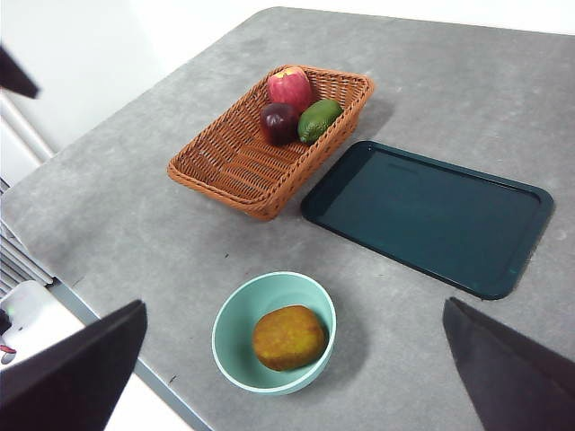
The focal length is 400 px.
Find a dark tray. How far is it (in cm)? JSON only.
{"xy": [431, 216], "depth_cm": 48.4}
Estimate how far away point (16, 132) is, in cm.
126.6
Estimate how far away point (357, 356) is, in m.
0.400
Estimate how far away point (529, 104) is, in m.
0.577
